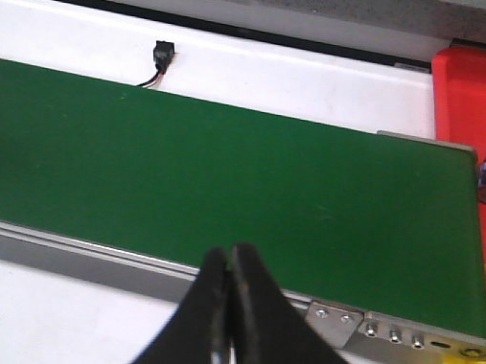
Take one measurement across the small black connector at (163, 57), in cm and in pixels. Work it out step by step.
Physical span ≈ 3.7 cm
Opposite edges: (163, 41), (163, 74)
Span in the image = 74 - 41 = 33 px
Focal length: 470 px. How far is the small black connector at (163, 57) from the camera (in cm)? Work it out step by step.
Depth = focal length · physical span / span in the image = 470 · 3.7 / 33 = 52.7 cm
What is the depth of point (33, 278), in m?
0.36
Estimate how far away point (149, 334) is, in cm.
34.1
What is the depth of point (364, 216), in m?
0.32
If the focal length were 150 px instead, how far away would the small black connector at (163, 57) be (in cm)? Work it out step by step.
Depth = focal length · physical span / span in the image = 150 · 3.7 / 33 = 16.8 cm
